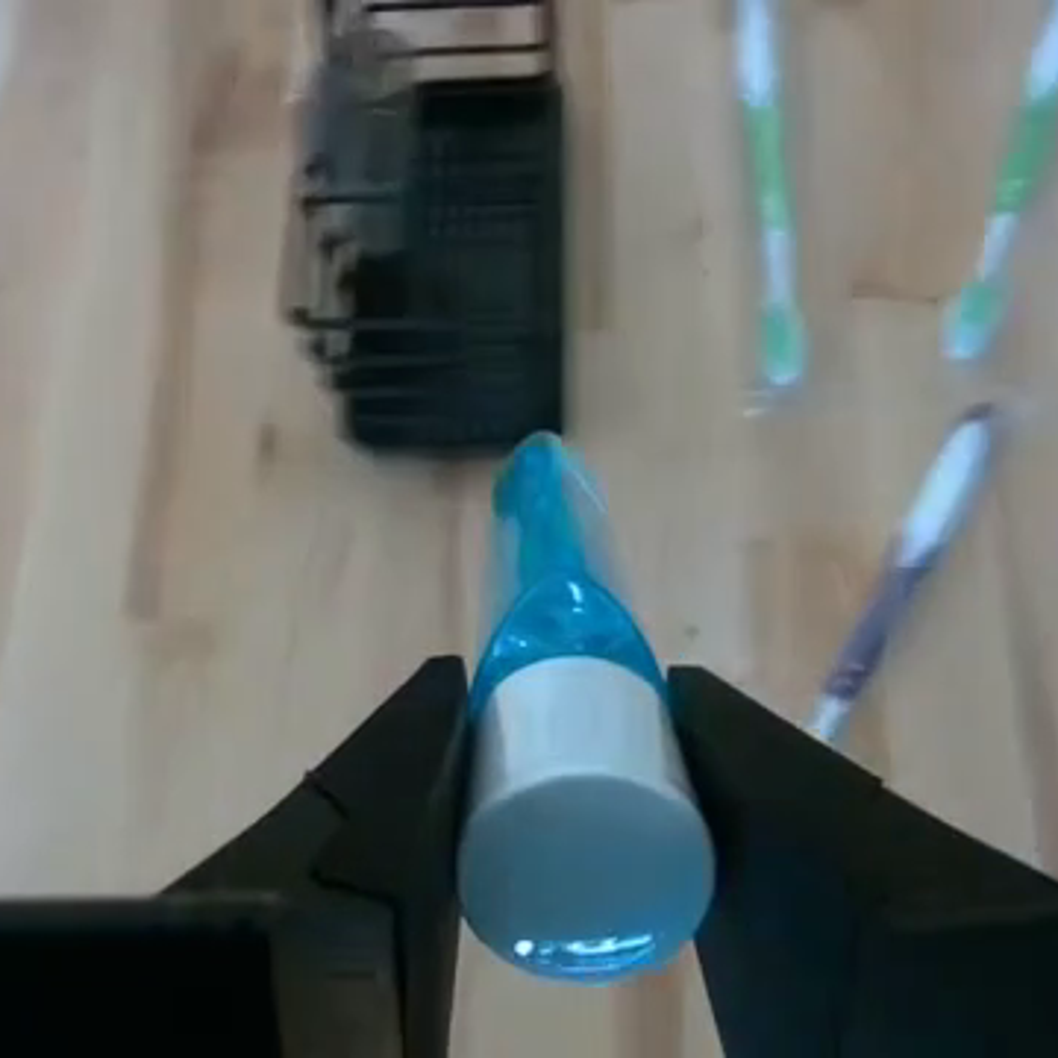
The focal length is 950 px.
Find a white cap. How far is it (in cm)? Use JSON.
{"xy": [589, 853], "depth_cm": 8.0}
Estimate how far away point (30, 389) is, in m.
0.40
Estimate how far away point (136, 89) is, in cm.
43.7
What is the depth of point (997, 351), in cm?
34.9
